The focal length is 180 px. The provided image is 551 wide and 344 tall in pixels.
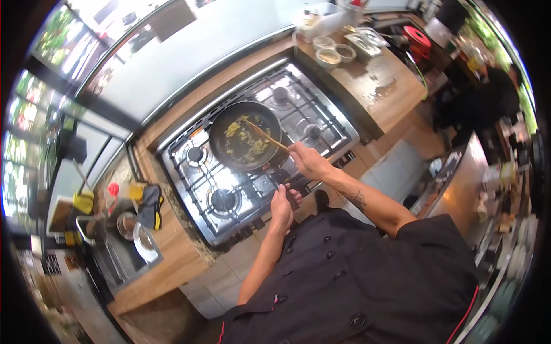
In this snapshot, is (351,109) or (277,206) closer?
(277,206)

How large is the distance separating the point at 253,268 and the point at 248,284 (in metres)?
0.051

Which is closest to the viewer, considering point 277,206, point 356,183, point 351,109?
point 356,183

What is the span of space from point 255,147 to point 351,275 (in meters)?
0.562

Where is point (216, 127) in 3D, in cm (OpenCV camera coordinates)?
(-23.0, -18.9, 66.4)

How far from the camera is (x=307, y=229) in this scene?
0.488 m

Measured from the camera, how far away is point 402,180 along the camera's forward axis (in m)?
1.399

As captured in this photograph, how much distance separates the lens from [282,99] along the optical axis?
2.489 ft

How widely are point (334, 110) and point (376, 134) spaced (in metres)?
0.218

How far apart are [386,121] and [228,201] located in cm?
76.6

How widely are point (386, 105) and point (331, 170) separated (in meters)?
0.515

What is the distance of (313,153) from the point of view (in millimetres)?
512

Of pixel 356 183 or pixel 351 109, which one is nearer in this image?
pixel 356 183

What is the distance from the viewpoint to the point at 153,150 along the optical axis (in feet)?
2.370

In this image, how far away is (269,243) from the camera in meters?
0.468

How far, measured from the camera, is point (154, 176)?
2.213ft

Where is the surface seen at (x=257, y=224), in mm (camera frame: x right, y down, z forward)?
(-70, 215, 742)

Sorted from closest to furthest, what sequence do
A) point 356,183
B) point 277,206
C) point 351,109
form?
point 356,183 < point 277,206 < point 351,109

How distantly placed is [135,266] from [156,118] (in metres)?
0.895

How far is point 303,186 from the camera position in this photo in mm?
756

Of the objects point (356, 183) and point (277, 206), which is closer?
point (356, 183)

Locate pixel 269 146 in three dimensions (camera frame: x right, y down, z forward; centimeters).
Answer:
(-1.6, -10.8, 68.1)

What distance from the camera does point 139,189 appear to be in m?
0.659
